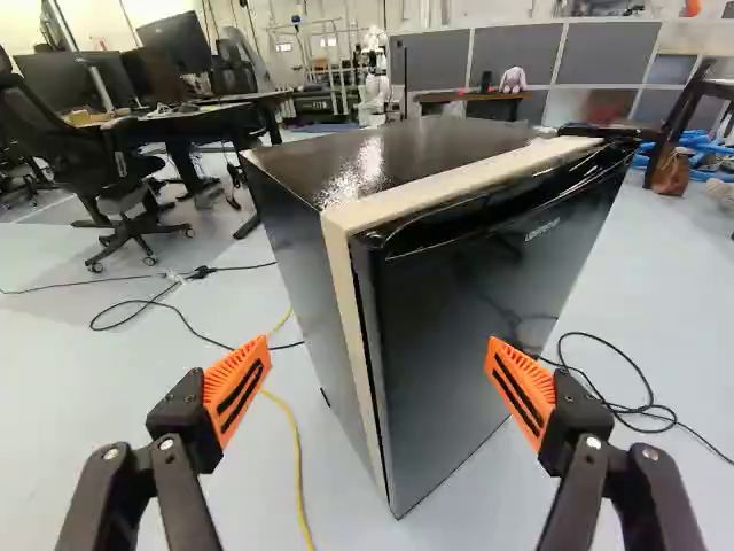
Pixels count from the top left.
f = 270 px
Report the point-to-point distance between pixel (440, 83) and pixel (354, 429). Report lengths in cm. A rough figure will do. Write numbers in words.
three hundred thirty-six centimetres
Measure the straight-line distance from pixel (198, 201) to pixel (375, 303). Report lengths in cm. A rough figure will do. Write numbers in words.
two hundred ninety-eight centimetres
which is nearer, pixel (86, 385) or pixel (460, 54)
pixel (86, 385)
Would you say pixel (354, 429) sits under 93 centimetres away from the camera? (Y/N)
Y
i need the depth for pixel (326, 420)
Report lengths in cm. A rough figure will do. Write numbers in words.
eighty-eight centimetres
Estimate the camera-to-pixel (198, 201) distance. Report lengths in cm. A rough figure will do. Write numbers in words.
two hundred fifty-six centimetres
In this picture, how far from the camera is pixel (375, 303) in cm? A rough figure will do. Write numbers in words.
twenty-four centimetres
